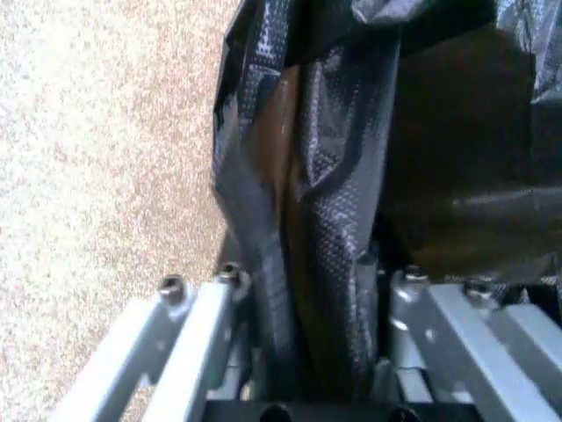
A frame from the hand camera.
Query: Can you tell how far the spot at (58,43) is from the camera? I need it in inches. A rough figure will do. Tell me briefly.
Result: I'd estimate 11in.
Query: I'd like the distance from the camera to the spot at (129,47). I need it in inches. A rough figure will do. Tell me briefly.
Result: Somewhere near 12in.
Query: What's the range from the camera to the spot at (188,128)? I need it in inches. A rough figure will do. Tell me briefly.
Result: Its depth is about 13in.
Query: Straight-line distance, the spot at (28,130) to the spot at (188,128)? I need it in inches. A rough figure will do. Tell me briefly.
Result: Somewhere around 6in.
